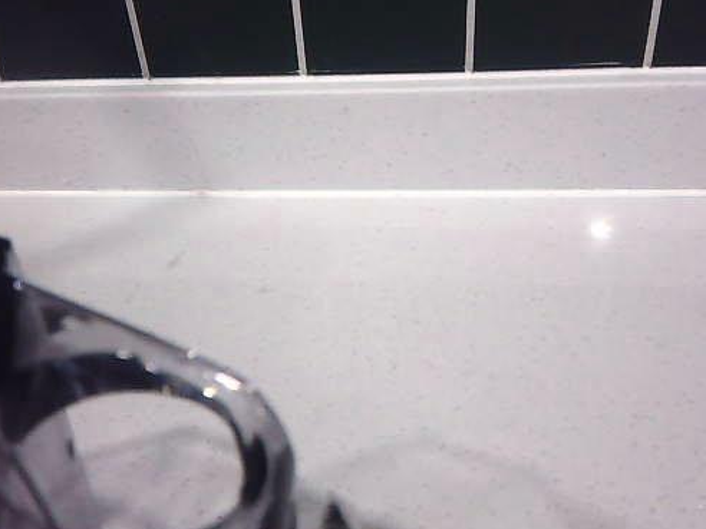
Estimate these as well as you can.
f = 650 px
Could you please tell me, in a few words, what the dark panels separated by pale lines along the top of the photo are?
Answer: Dark wall tiles
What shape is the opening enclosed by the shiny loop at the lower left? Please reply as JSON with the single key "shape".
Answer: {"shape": "rounded oval"}
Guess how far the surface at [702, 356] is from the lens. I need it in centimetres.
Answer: Approx. 21.1 cm
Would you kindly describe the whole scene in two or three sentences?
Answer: A pale, speckled counter fills most of the view, with a matching raised strip along its back edge and dark tiles with light grout above. At the lower left, a glossy, see-through looped handle is partly in view. A bright spot of reflected light shows on the counter toward the right.
